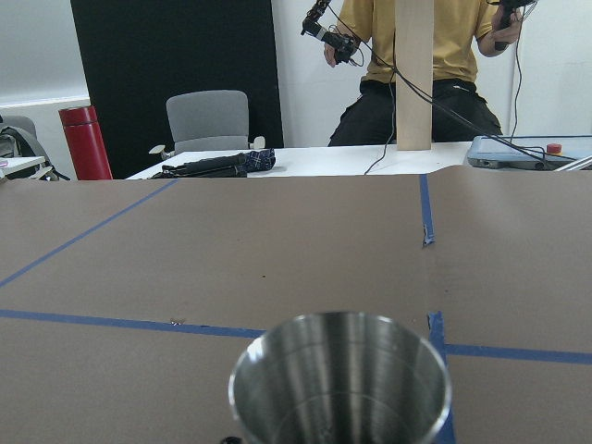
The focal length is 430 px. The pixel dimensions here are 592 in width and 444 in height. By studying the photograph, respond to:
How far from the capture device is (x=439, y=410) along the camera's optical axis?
8.8 centimetres

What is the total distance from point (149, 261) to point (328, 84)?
218.7 cm

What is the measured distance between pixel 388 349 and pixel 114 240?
0.453 meters

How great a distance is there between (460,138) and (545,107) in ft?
3.944

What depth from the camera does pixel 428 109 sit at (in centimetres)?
115.7

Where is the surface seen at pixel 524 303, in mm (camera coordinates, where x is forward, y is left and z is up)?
(309, -165, -57)

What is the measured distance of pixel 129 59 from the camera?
239.7cm

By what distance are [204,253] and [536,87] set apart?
2351mm

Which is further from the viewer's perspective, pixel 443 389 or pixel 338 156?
pixel 338 156

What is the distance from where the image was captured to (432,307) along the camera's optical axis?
0.316 metres

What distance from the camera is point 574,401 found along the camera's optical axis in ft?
0.737

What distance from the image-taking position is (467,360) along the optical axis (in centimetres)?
26.1

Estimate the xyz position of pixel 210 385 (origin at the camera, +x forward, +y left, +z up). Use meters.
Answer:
(0.262, 0.052, -0.098)

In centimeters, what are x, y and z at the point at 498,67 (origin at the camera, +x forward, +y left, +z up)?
(223.1, -104.7, 81.4)

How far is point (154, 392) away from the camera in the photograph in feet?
0.855

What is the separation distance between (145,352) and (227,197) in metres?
0.339

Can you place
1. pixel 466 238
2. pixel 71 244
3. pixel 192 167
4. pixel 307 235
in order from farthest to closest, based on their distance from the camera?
1. pixel 192 167
2. pixel 71 244
3. pixel 307 235
4. pixel 466 238

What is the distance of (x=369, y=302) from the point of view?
0.329 metres

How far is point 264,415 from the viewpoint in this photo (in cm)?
10.6

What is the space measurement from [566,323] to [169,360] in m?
0.266

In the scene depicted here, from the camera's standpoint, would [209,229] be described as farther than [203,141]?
No

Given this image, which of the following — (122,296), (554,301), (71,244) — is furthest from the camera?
(71,244)

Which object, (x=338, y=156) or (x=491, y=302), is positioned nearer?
(x=491, y=302)
